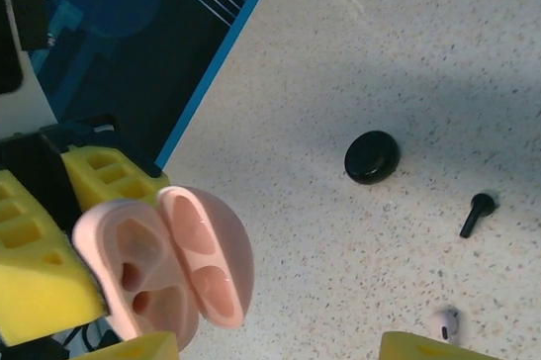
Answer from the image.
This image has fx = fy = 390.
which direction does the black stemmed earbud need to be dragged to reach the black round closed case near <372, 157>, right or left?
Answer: left
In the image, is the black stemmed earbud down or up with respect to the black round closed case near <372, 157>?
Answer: down
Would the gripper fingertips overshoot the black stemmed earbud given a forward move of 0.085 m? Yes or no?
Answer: no
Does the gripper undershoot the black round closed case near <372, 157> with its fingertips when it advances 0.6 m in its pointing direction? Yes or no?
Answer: no
